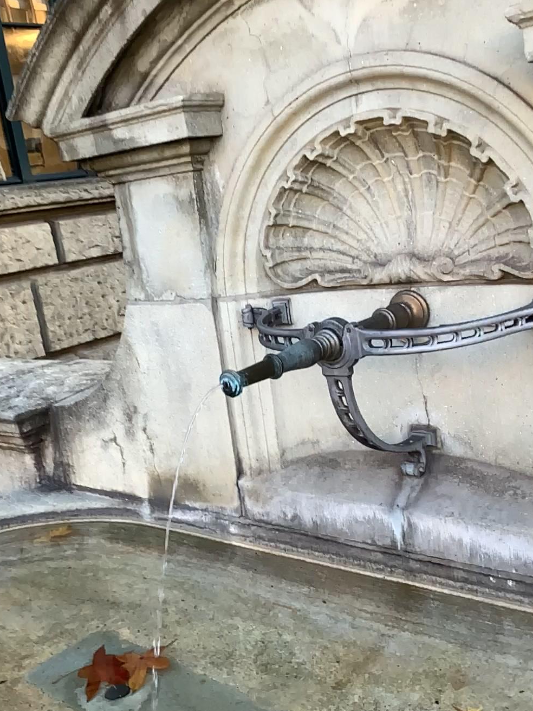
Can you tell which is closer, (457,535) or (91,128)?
(457,535)

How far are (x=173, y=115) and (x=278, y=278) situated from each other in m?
0.42

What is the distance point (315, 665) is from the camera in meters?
2.00

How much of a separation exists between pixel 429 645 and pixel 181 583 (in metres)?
0.71

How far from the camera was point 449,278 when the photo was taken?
5.74ft

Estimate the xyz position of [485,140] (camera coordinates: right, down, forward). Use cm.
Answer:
(39, -38, 154)

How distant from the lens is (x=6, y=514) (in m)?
2.49

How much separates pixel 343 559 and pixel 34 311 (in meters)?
3.41

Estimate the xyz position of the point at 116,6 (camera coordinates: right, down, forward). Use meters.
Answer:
(-0.32, -0.74, 1.85)

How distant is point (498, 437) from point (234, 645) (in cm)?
89

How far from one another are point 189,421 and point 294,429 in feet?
0.98

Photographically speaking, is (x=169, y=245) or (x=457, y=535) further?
(x=169, y=245)

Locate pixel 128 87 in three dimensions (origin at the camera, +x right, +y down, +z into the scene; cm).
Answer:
(-32, -62, 202)

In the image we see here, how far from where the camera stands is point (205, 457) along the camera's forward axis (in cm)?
216

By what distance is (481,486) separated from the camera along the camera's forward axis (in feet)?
5.71

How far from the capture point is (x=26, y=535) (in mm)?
2468

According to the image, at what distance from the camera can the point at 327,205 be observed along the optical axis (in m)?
1.87

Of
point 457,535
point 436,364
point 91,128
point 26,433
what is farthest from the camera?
point 26,433

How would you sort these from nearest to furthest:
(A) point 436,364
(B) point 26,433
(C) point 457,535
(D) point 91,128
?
1. (C) point 457,535
2. (A) point 436,364
3. (D) point 91,128
4. (B) point 26,433

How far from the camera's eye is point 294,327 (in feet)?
5.88

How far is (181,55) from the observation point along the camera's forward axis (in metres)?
1.91

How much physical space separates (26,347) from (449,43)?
3798mm

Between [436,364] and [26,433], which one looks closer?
[436,364]
